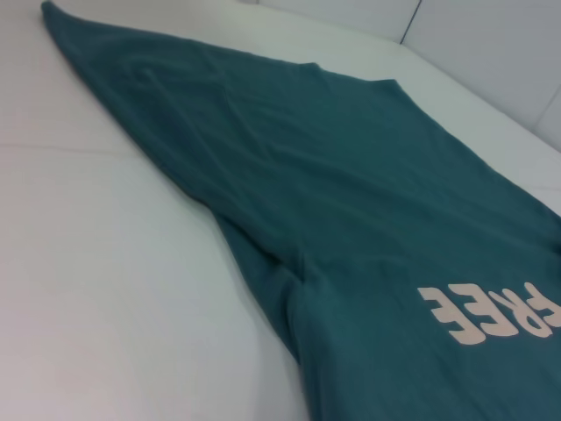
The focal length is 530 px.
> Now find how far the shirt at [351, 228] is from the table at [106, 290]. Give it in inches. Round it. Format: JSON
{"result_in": 8}
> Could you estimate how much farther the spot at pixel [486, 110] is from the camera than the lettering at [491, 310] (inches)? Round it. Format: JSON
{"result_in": 23}
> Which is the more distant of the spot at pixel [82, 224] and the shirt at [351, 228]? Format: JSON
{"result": "shirt at [351, 228]"}
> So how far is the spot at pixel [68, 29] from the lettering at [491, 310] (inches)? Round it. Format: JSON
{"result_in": 19}
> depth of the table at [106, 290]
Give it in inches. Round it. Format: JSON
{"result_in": 11}
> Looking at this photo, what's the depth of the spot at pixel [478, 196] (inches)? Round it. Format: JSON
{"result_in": 23}
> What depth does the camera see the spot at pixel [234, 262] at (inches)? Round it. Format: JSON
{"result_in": 14}
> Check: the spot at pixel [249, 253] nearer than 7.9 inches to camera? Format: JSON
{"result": false}
